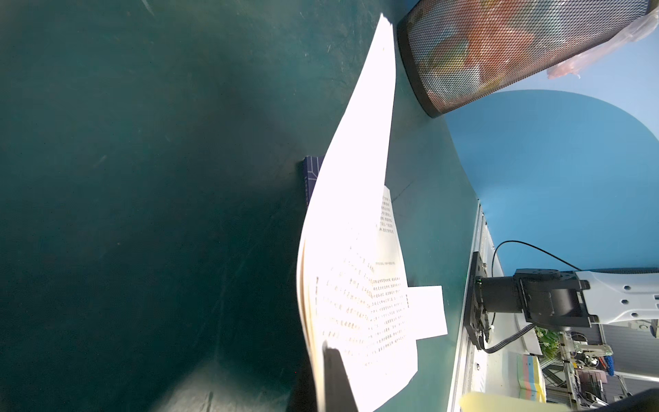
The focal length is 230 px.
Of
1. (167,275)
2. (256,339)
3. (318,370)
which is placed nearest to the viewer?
(318,370)

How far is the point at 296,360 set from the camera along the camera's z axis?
145 millimetres

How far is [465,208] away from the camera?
0.490m

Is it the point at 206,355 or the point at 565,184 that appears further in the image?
the point at 565,184

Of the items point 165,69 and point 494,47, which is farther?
point 494,47

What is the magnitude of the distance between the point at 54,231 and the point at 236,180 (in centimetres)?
7.4

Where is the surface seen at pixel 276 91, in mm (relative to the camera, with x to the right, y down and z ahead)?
(-37, -83, 169)

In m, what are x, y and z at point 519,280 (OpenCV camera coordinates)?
(0.335, 0.110, 0.400)

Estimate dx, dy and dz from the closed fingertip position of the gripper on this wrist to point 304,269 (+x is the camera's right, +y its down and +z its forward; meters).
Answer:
(-0.009, -0.029, 0.001)

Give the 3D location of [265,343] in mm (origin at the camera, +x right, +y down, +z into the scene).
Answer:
(-36, 70, 132)

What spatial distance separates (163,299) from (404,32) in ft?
1.476

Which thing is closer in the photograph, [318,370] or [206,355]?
[318,370]

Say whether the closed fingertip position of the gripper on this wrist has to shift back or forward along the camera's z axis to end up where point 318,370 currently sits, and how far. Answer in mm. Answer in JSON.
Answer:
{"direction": "back", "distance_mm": 22}

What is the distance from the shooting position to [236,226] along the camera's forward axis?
0.132 meters

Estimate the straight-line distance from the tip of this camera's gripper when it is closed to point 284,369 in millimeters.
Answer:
63

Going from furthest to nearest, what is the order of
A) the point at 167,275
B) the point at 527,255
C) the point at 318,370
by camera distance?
the point at 527,255, the point at 167,275, the point at 318,370

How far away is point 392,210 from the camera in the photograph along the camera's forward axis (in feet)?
0.839

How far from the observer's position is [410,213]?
29.7 centimetres

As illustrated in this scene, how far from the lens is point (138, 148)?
0.106m

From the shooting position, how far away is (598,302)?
0.334 metres

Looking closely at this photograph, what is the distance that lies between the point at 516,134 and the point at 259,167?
1.840 feet

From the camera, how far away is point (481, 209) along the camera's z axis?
600 mm

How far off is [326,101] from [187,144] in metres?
0.130

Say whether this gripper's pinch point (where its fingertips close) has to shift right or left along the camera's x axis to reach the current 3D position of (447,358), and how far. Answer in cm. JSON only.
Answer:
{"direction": "right", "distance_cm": 15.9}

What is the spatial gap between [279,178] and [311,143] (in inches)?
1.80

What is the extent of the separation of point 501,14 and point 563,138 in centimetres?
30.9

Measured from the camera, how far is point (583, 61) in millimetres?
376
